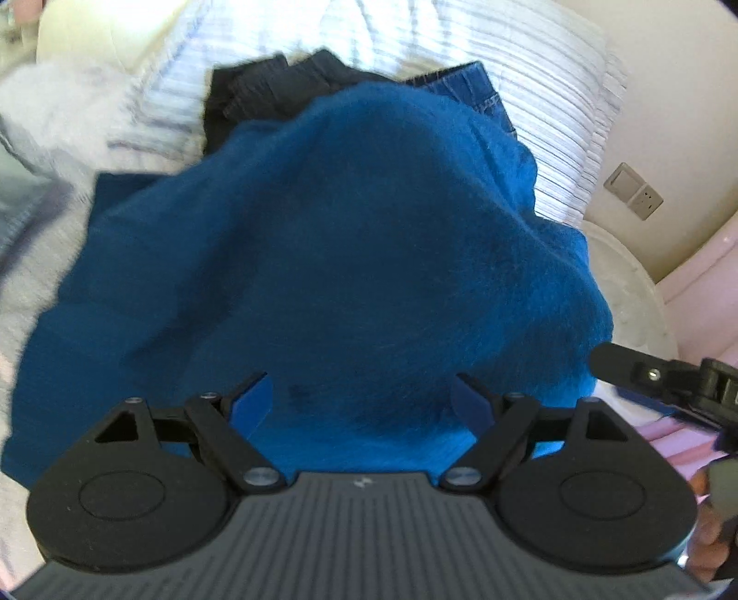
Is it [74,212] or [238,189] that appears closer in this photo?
[238,189]

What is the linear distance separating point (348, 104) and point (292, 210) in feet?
0.272

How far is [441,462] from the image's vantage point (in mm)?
174

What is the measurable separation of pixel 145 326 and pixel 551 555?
27.4cm

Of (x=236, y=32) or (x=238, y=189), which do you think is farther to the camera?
(x=236, y=32)

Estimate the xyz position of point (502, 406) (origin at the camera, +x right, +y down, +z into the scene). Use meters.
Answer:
(0.044, 0.031, 0.097)

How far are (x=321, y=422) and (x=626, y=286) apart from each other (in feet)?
2.754

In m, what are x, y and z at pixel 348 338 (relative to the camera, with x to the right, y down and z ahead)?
(-0.007, 0.017, 0.180)

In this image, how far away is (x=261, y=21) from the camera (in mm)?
303

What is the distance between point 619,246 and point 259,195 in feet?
3.112

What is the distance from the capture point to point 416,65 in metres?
0.356

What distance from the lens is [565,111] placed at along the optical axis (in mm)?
362

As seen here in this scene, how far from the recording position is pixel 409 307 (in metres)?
0.176

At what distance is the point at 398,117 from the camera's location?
0.194 m

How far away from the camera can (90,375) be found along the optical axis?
230 millimetres

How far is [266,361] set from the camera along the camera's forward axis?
19.1cm

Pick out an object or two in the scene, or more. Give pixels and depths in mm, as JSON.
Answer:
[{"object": "white striped pillow", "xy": [507, 69], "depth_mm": 345}, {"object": "wall switch", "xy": [632, 191], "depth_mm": 653}, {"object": "fuzzy blue sweater", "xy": [332, 259], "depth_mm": 190}, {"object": "black garment", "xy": [258, 92], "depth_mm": 260}]

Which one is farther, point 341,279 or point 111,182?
point 111,182
